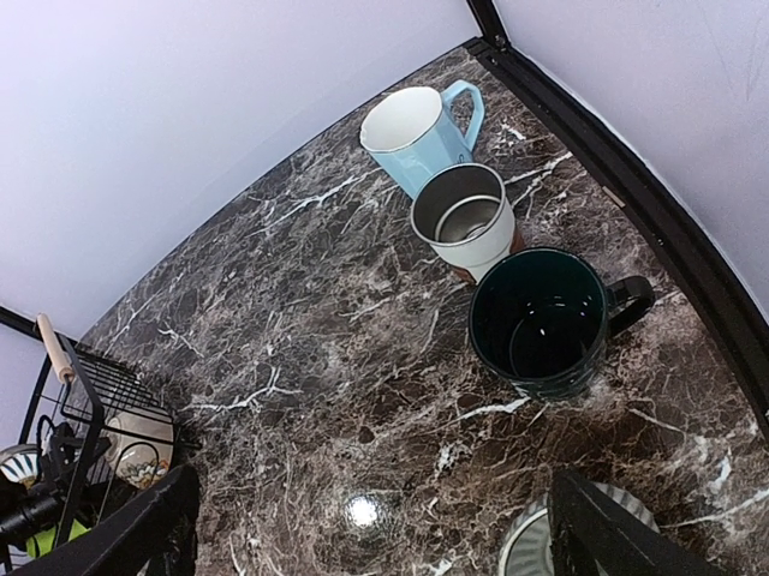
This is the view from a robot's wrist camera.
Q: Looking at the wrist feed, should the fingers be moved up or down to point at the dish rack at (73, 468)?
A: down
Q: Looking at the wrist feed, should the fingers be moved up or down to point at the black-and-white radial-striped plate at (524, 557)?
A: down
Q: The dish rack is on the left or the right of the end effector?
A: left
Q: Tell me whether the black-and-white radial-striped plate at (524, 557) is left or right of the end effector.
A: right
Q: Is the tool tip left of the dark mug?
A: yes
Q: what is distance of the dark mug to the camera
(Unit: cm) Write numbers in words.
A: thirty centimetres
